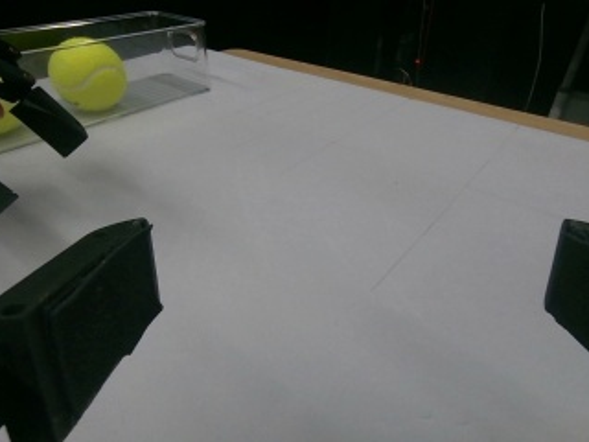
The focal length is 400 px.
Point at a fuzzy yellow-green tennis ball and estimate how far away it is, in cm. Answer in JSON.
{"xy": [87, 69], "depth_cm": 35.0}
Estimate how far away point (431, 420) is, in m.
0.153
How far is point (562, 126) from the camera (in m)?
0.409
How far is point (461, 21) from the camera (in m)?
1.578
